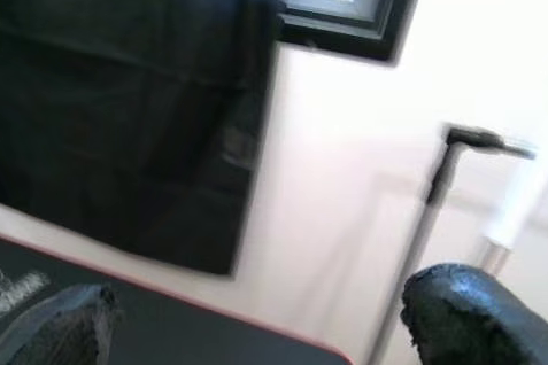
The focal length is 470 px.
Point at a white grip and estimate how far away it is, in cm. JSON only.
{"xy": [537, 171], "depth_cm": 43.8}
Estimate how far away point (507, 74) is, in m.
0.74
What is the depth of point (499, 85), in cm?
75.1
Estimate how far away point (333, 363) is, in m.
0.65
